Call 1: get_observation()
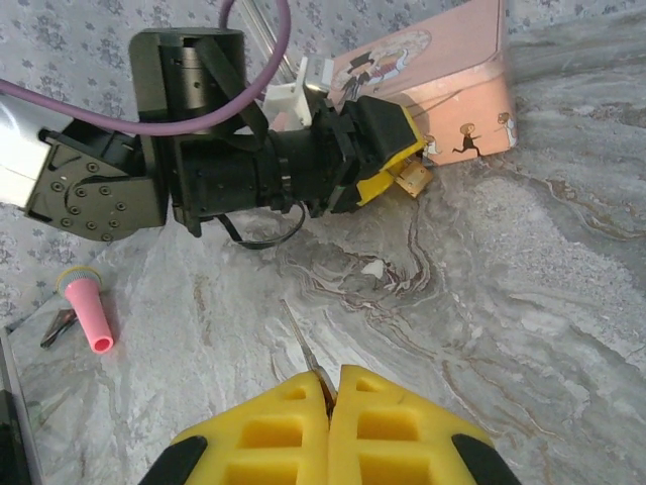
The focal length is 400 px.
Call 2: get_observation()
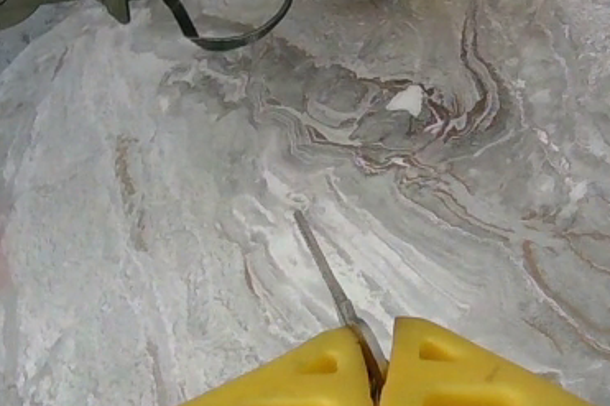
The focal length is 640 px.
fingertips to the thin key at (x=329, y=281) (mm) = 180
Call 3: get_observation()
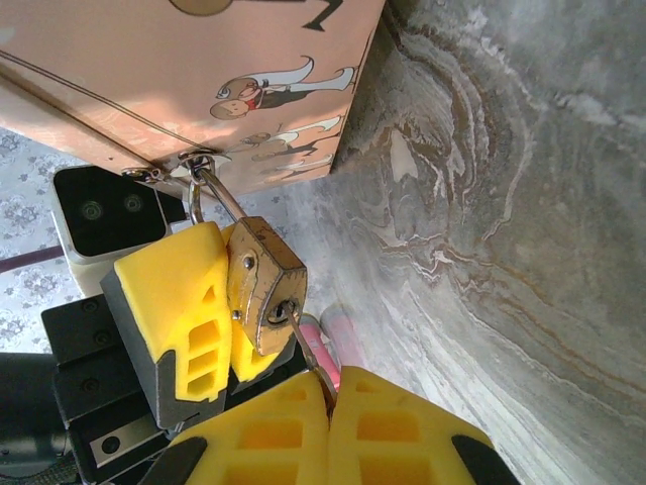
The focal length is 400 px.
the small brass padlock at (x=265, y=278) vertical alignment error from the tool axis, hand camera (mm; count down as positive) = -22
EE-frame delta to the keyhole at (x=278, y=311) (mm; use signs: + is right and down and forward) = -13, -12, 16
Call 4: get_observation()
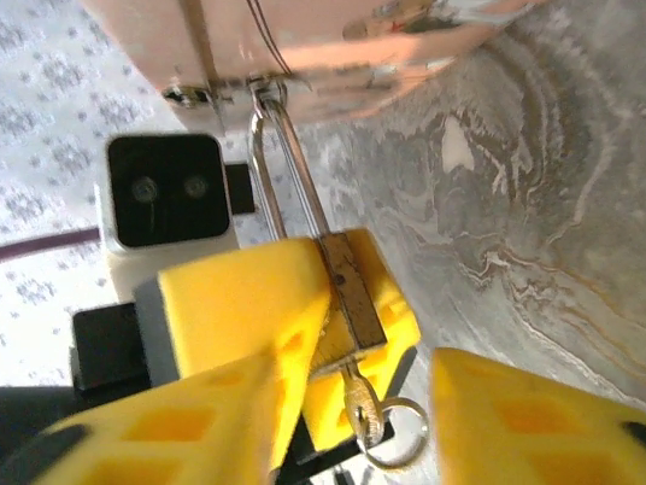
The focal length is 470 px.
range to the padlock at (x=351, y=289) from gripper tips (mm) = 17
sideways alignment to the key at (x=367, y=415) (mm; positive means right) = 3
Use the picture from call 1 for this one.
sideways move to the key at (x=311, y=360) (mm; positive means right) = -10
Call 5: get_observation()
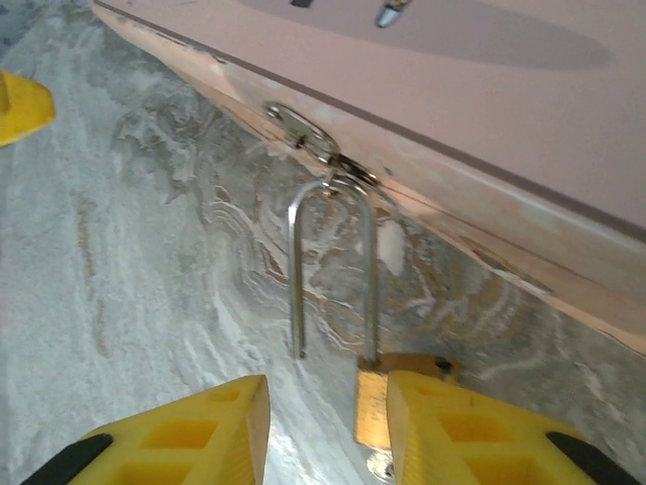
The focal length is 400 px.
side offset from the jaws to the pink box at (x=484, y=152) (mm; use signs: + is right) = 21
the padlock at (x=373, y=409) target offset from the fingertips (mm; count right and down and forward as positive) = 13, 20, 12
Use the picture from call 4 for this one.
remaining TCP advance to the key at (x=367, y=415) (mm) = 16
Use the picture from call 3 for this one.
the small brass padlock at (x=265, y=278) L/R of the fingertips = left
